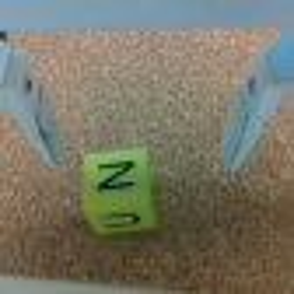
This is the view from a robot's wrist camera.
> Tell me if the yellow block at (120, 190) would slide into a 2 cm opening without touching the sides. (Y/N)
N
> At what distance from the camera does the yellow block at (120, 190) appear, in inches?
Estimated at 7.5 in.
